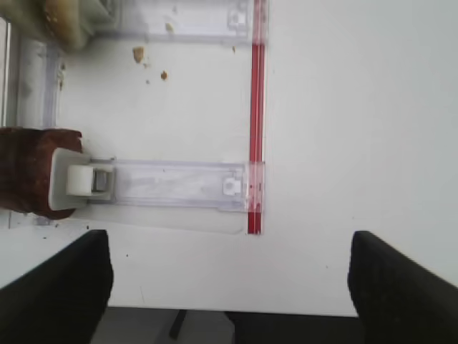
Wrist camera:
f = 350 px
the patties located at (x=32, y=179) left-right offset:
Left: 11.9cm
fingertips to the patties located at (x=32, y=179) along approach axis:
9.5cm
